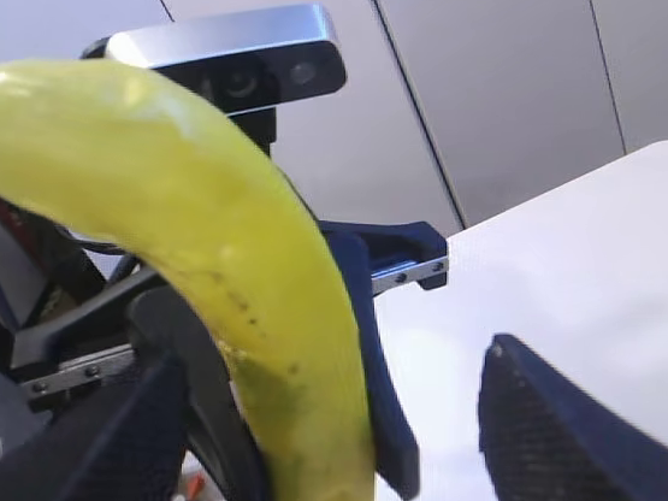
How much distance separates the camera from the surface at (543, 19)?
[A] 0.9 feet
[B] 1.9 feet
[C] 4.0 feet

[C] 4.0 feet

depth of the surface at (589, 119)
[A] 4.4 feet
[B] 2.6 feet

[A] 4.4 feet

Roughly how far is the surface at (454, 29) from the surface at (401, 165) in the actual scene?
[A] 1.0 feet
[B] 0.6 feet
[C] 0.3 feet
[D] 0.2 feet

[A] 1.0 feet

Report the depth value at the surface at (454, 29).
[A] 1.8 feet
[B] 3.9 feet

[B] 3.9 feet

distance camera the surface at (602, 69)
[A] 4.2 feet
[B] 2.4 feet
[C] 7.5 feet

[A] 4.2 feet

Please report the distance between the lens and the surface at (401, 165).
[A] 2.7 feet
[B] 4.2 feet

[B] 4.2 feet

Tell me the distance from the camera to the surface at (343, 187).
[A] 9.0 feet
[B] 4.2 feet

[B] 4.2 feet

